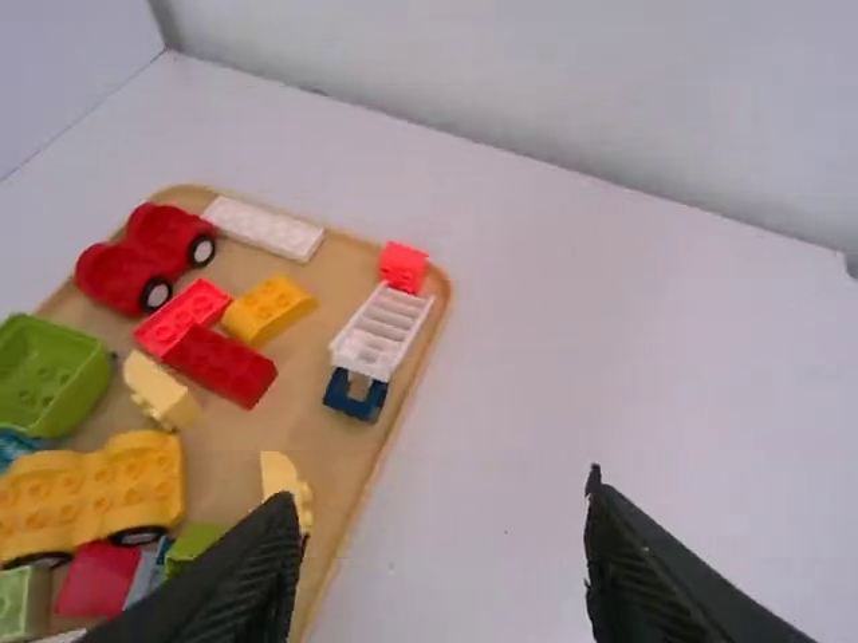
Project the centers of the red block at column 216, row 361 and the green block at column 24, row 586 onto the image's horizontal axis. Which end of the resulting interval, left or right, comes from the red block at column 216, row 361?
[a] right
[b] left
[a] right
A tray lid slides in from the camera's right side. Which is hidden first: the yellow block at column 275, row 304 or the green block at column 24, row 586?
[a] the yellow block
[b] the green block
[a] the yellow block
